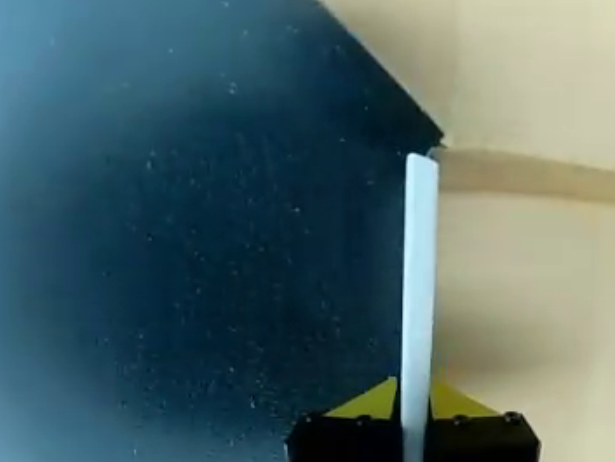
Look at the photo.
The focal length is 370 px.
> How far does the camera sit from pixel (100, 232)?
The camera is 125 mm from pixel (100, 232).
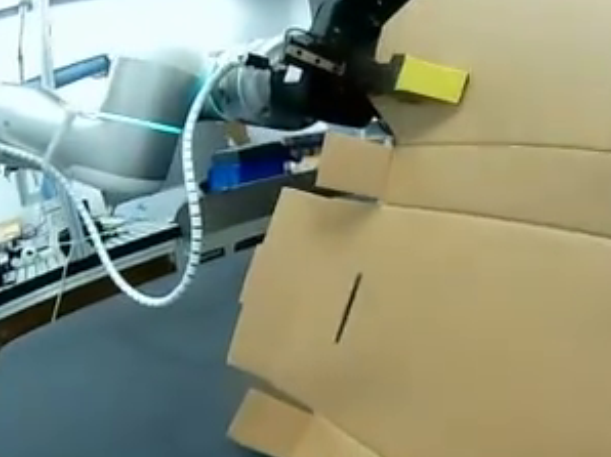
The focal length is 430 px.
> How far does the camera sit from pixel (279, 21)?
The camera is 3668 mm from pixel (279, 21).
